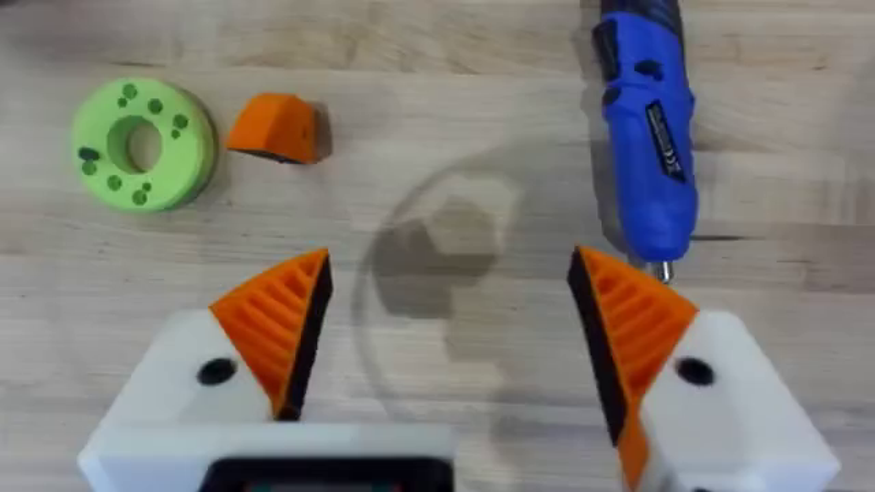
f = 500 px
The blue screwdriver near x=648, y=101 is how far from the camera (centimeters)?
29.4cm from the camera.

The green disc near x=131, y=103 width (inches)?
About 3.6in.

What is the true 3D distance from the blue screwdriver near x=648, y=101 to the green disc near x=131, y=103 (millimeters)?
My estimate is 326mm.

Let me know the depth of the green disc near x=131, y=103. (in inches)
I'd estimate 12.8in.

